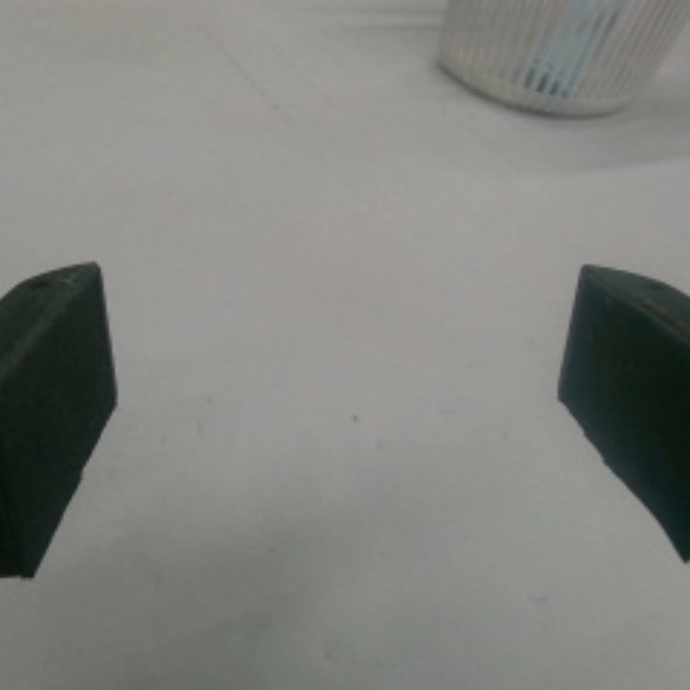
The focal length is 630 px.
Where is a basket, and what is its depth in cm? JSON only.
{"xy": [564, 53], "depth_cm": 30.9}
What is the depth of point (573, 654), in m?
0.137
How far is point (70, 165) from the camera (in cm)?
23.1
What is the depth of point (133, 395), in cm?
16.4
